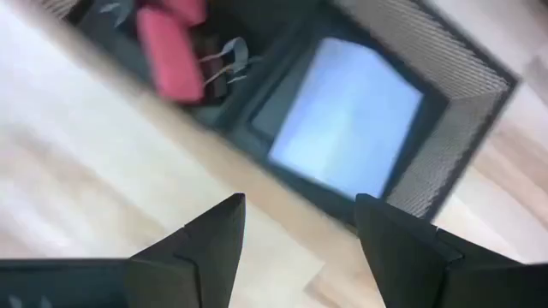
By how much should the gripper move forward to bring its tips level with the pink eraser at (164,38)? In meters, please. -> Around 0.061 meters
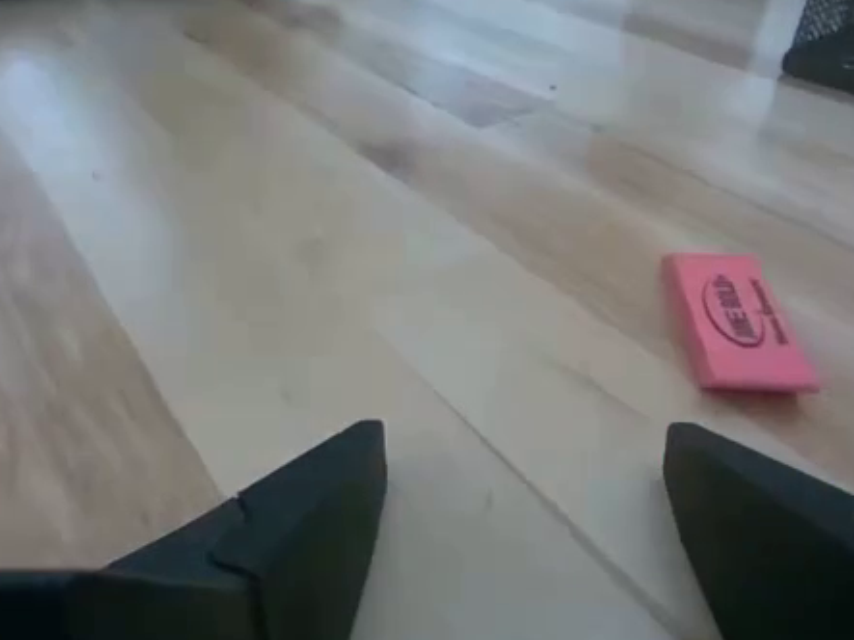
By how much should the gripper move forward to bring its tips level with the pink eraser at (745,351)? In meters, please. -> Around 0.022 meters
